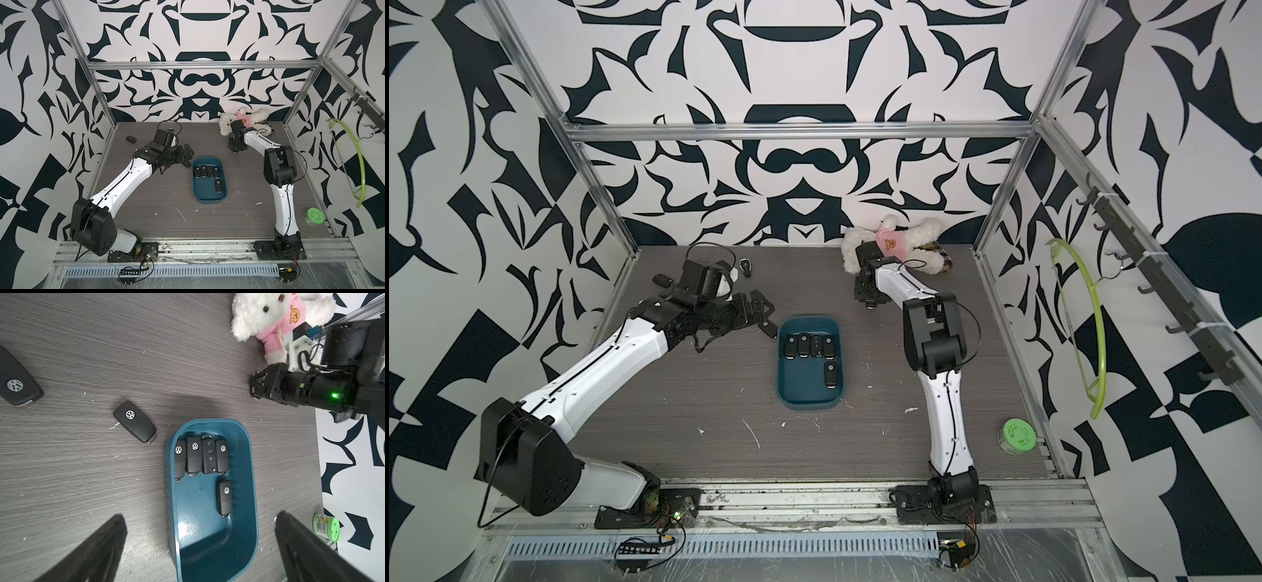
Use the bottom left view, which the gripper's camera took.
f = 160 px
Question: Looking at this photo, what's the depth of the box seen at column 199, row 518?
A) 17.2cm
B) 30.5cm
C) 9.7cm
Answer: B) 30.5cm

Question: I'm wondering whether the loose key seen at column 135, row 421 is less wide than 2cm.
A) Yes
B) No
Answer: B) No

Question: From this vantage point, how far off is the loose key seen at column 135, row 421?
A) 24.8cm
B) 43.4cm
C) 75.6cm
Answer: A) 24.8cm

